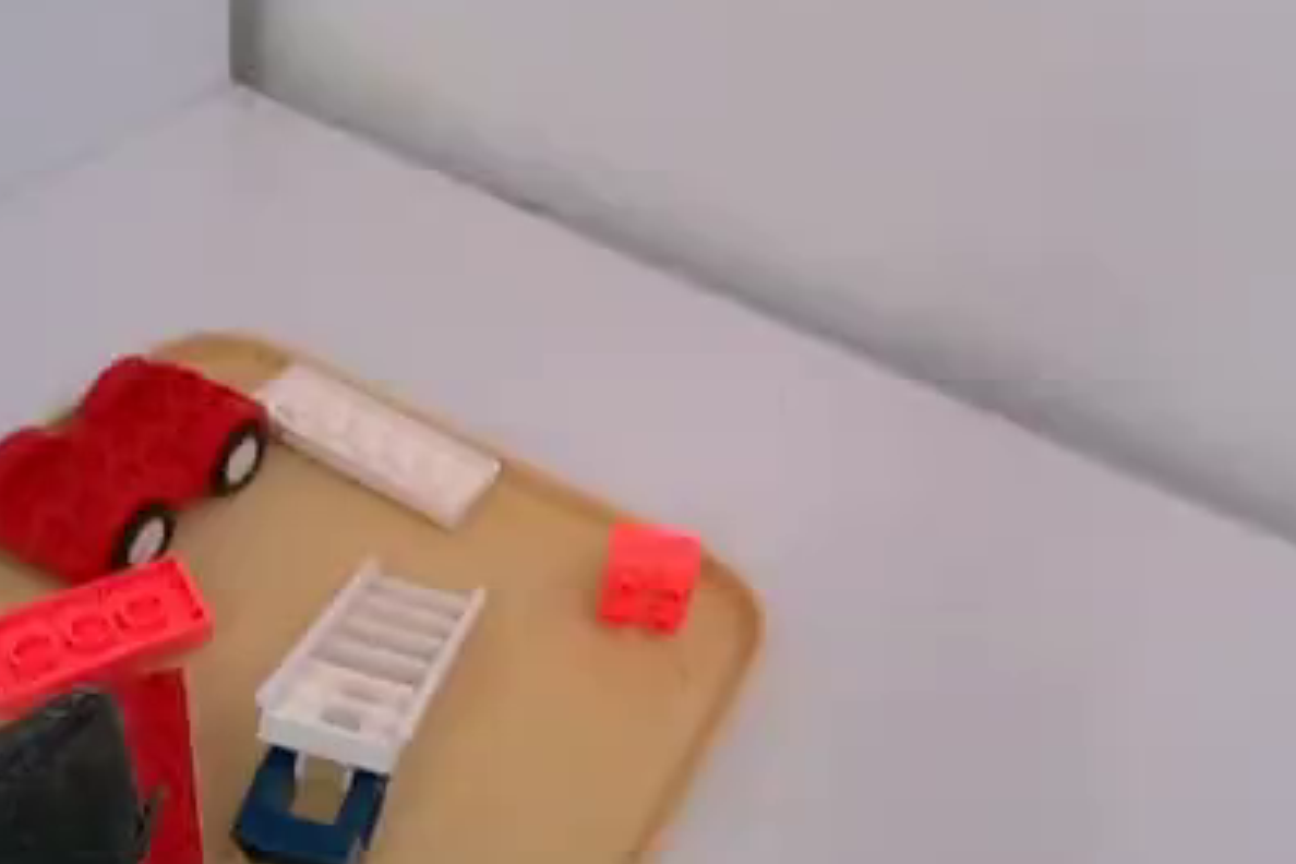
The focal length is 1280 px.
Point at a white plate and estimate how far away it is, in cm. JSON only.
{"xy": [378, 440], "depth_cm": 49.0}
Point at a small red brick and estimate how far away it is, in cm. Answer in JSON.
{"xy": [649, 580], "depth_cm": 44.5}
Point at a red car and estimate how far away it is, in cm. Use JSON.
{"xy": [119, 466], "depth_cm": 42.9}
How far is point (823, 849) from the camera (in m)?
0.408
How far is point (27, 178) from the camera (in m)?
0.591
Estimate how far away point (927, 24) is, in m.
0.572
